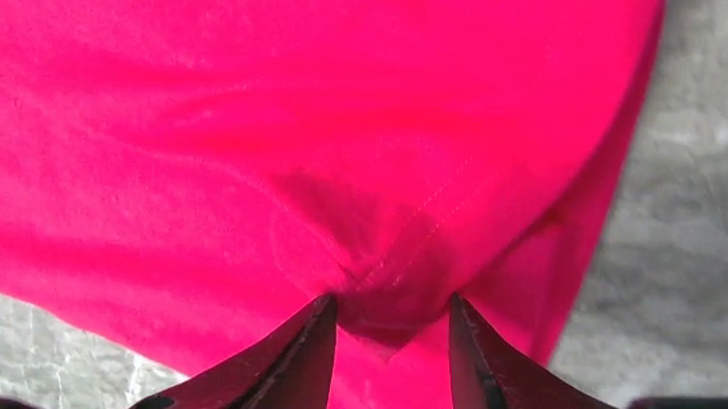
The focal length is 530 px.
> How long is a straight line from the fingertips to the red cloth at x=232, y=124? A rough figure will do.
0.08 m
